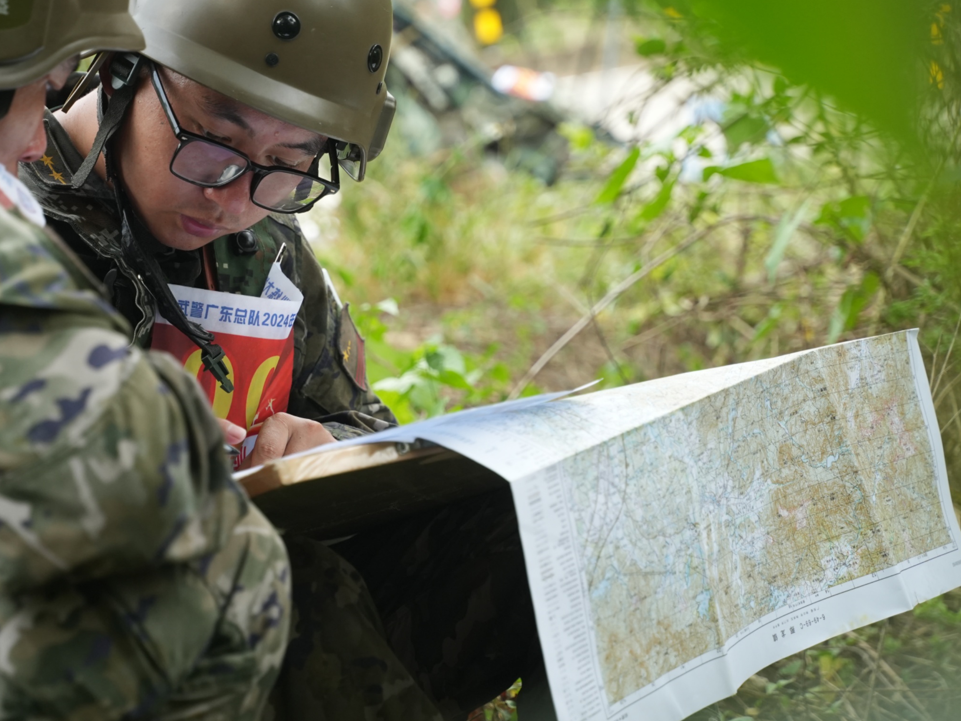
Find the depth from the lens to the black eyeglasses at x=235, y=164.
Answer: Roughly 1.71 m from the viewpoint.
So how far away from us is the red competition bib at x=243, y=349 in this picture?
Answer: The depth is 1.75 m.
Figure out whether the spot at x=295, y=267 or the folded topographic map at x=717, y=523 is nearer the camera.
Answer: I'd say the folded topographic map at x=717, y=523.
